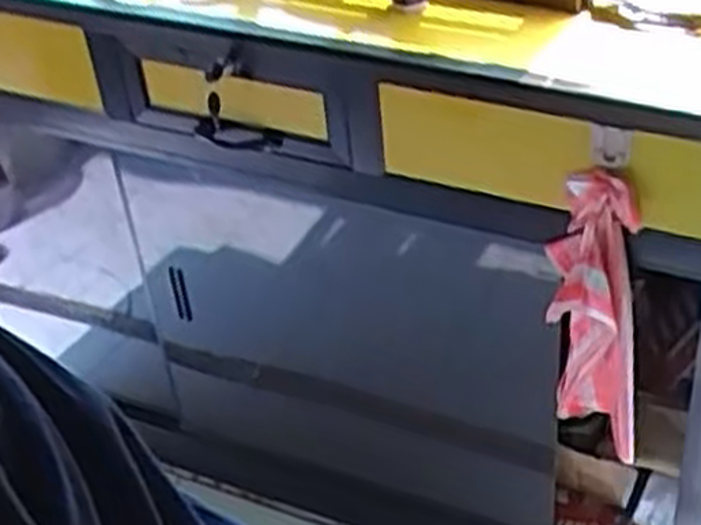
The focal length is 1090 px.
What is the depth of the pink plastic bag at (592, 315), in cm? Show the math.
Edge pixels: (623, 178), (616, 456)
Actual size: about 30.2 cm
Size in the image = sqrt((623 - 616)^2 + (456 - 178)^2) = 278 px
Distance from the camera = focal length * actual size / size in the image = 1090 * 30.2 / 278 = 118.4 cm
